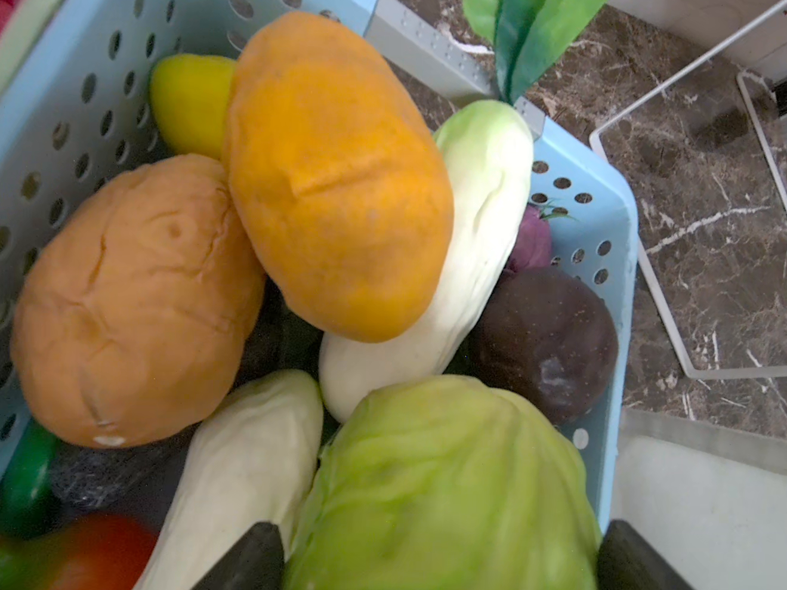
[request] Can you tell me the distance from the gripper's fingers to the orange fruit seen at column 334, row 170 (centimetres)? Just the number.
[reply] 8.5
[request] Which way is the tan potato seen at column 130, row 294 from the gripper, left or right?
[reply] left
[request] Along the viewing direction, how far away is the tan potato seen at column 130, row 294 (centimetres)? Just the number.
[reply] 9.4
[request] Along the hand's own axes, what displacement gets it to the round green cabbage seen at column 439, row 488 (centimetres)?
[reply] right by 0.1, up by 2.3 and back by 0.3
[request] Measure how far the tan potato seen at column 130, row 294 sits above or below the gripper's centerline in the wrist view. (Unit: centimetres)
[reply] up by 5.1
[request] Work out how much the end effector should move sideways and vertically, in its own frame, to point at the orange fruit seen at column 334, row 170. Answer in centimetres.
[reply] left by 2.2 and up by 7.6
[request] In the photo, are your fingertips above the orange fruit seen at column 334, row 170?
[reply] no
